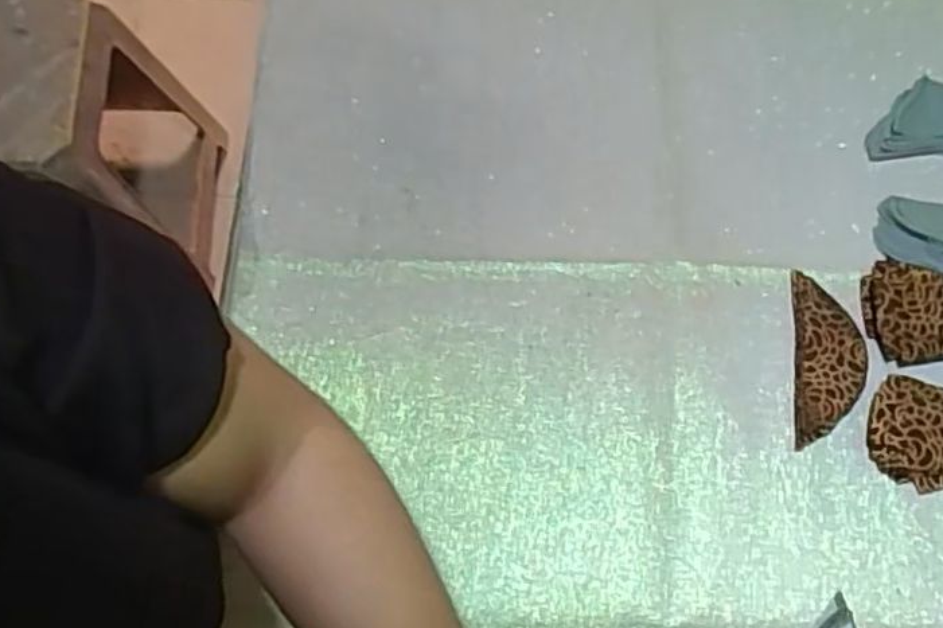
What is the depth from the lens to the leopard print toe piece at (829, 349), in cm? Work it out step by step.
Edges: (798, 270), (802, 450)
Actual size across the view: about 12.9 cm
Size in pixels = sqrt((802 - 798)^2 + (450 - 270)^2) = 180 px
Focal length: about 820 px
Depth = focal length * actual size / size in pixels = 820 * 12.9 / 180 = 58.8 cm
